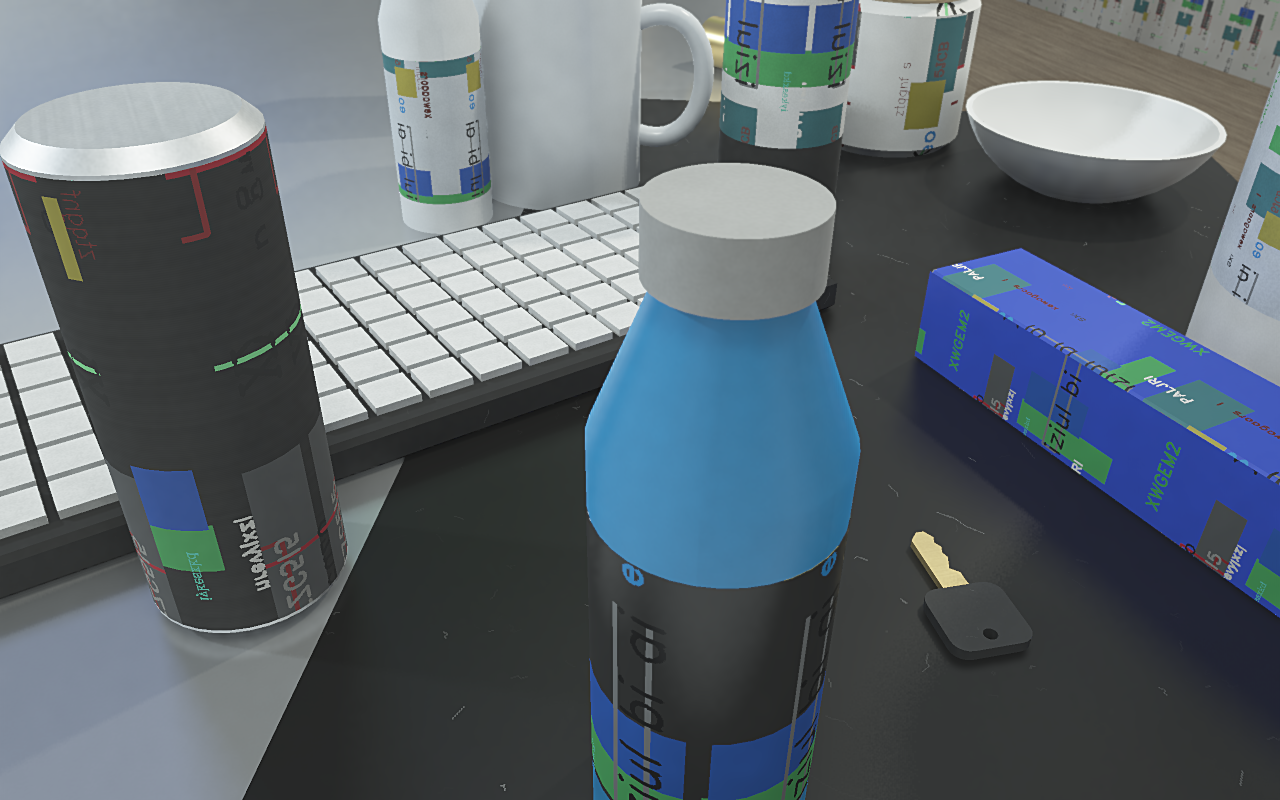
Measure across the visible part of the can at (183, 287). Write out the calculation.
Real size ~ 13.7 cm
Edges: (114, 86), (296, 613)
Apparent size = sqrt((296 - 114)**2 + (613 - 86)**2) = 558 px
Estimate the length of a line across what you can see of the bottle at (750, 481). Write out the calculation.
Real size ~ 4.5 cm
Edges: (586, 481), (855, 481)
Apparent size = 855 - 586 = 269 px
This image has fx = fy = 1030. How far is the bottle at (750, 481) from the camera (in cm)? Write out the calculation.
Depth = focal length * real size / apparent size = 1030 * 4.5 / 269 = 17.2 cm
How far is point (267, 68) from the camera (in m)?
0.718
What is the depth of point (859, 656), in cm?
27.1
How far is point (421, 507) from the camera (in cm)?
32.0
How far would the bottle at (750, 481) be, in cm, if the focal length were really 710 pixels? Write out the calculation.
Depth = focal length * real size / apparent size = 710 * 4.5 / 269 = 11.9 cm
